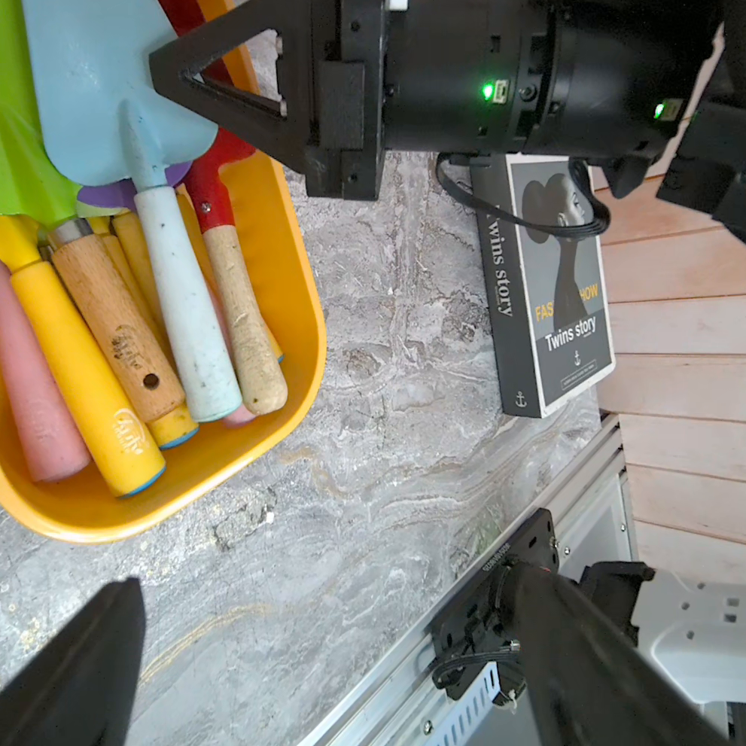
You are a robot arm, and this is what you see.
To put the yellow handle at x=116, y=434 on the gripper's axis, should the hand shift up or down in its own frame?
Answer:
Down.
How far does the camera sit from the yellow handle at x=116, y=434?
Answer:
216 millimeters.
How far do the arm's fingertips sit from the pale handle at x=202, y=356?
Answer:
150 millimeters.
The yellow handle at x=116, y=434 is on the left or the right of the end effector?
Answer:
Left.
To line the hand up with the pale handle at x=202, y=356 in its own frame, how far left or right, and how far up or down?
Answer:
Left by 58 millimeters; down by 34 millimeters.
